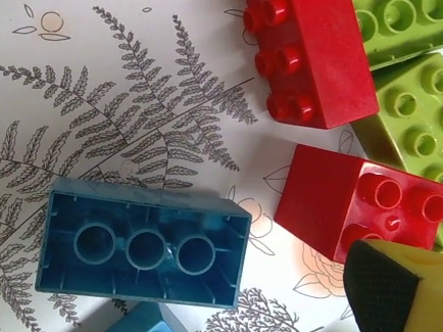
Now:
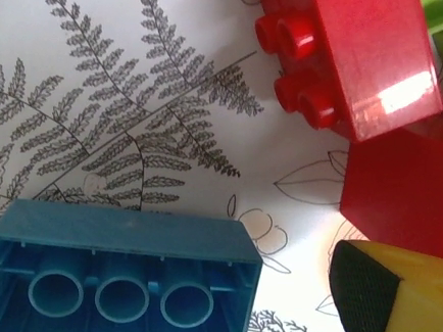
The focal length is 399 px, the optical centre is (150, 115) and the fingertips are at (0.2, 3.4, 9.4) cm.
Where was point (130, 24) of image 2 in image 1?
[167, 49]
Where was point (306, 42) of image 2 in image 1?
[295, 61]
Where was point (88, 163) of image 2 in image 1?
[126, 152]
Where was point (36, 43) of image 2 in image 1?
[99, 56]
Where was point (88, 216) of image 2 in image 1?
[123, 187]
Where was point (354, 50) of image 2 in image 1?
[325, 68]
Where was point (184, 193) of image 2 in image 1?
[196, 181]
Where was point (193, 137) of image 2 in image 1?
[206, 137]
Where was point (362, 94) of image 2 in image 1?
[330, 97]
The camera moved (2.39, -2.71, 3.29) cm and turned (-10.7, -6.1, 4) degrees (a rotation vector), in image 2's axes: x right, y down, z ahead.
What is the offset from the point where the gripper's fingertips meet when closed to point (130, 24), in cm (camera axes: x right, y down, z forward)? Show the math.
In image 1: (167, 49)
Lens distortion: small
Without the rotation = (167, 49) rotated by (10.7, 6.1, -4) degrees = (204, -35)
Disparity in x = 204 - 130 = 74 px
Pixels from centre = 204 - 150 = 54 px
Depth = (focal length * move right - pixels from centre * move ahead) / disparity = (399 * 2.39 - 54 * 3.29) / 74 = (953.61 - 177.66) / 74 = 775.95 / 74 = 10.5 cm
Right of the camera = (x - centre x) * depth / focal length = (130 - 150) * 10.5 / 399 = -0.5 cm
Down from the camera = (y - centre y) * depth / focal length = (24 - 115) * 10.5 / 399 = -2.4 cm
From the fingertips = (right, down, depth) - fingertips = (-0.5, -2.4, 10.5) - (0.2, 3.4, 9.4) = (-0.7, -5.8, 1.1) cm
Between the fingers? no
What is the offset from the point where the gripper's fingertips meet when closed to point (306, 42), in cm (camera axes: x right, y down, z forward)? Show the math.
In image 1: (295, 61)
Lens distortion: small
Without the rotation = (295, 61) rotated by (10.7, 6.1, -4) degrees = (346, -35)
Disparity in y = -35 - 42 = -77 px
Pixels from centre = -35 - 115 = -150 px
Depth = (focal length * move down - pixels from centre * move ahead) / disparity = (399 * (-2.71) - (-150) * 3.29) / (-77) = (-1081.29 - (-493.5)) / (-77) = -587.79 / (-77) = 7.6 cm
Right of the camera = (x - centre x) * depth / focal length = (306 - 150) * 7.6 / 399 = 3.0 cm
Down from the camera = (y - centre y) * depth / focal length = (42 - 115) * 7.6 / 399 = -1.4 cm
From the fingertips = (right, down, depth) - fingertips = (3.0, -1.4, 7.6) - (0.2, 3.4, 9.4) = (2.8, -4.8, -1.8) cm
Between the fingers? no
